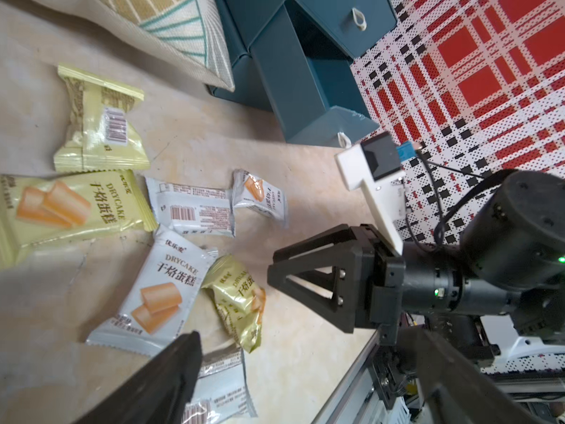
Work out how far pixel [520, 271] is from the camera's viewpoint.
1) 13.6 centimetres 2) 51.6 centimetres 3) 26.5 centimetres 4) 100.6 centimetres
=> 1) 13.6 centimetres
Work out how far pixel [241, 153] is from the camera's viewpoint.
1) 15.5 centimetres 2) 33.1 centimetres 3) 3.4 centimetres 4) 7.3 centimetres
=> 2) 33.1 centimetres
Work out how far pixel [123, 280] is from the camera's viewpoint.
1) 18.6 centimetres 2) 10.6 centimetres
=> 1) 18.6 centimetres
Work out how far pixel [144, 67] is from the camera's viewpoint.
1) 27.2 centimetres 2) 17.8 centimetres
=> 1) 27.2 centimetres
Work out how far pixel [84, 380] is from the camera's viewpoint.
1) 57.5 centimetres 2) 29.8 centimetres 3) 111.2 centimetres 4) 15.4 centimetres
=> 4) 15.4 centimetres
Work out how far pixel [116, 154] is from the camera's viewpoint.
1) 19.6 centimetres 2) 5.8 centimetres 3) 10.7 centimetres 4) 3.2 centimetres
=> 1) 19.6 centimetres
